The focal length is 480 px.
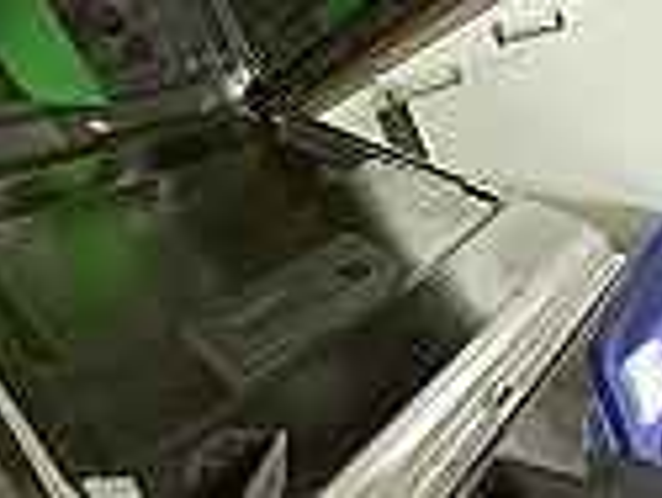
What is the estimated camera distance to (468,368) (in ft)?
1.156

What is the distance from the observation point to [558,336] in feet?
1.388

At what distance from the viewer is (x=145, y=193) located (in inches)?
24.49

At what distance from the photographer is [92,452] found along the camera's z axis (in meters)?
0.299

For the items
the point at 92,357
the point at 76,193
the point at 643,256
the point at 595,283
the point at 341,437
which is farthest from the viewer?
the point at 643,256

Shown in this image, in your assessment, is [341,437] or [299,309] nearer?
[341,437]

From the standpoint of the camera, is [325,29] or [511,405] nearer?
[511,405]

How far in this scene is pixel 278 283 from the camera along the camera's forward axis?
41.6 centimetres

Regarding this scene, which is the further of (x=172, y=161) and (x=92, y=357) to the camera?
(x=172, y=161)

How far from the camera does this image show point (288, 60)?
2.510 ft

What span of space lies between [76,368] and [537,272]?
39.1 centimetres

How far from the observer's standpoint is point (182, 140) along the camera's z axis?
2.310 ft

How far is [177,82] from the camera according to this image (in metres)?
0.797

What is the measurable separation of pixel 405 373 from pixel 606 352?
46.3 cm

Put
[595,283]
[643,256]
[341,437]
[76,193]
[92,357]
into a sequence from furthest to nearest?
[643,256], [76,193], [595,283], [92,357], [341,437]

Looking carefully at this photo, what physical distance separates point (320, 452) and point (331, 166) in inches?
17.84

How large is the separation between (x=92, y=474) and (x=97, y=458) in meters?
0.012

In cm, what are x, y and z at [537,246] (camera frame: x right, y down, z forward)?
(20.4, -0.3, 46.7)

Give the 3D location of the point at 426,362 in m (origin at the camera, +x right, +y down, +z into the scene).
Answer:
(0.071, 0.084, 0.352)

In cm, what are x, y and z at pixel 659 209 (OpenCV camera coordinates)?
(62.2, -7.5, 88.5)

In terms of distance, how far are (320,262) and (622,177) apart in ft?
2.436

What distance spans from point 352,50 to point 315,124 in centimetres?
12.0

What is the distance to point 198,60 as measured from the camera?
81.8 centimetres
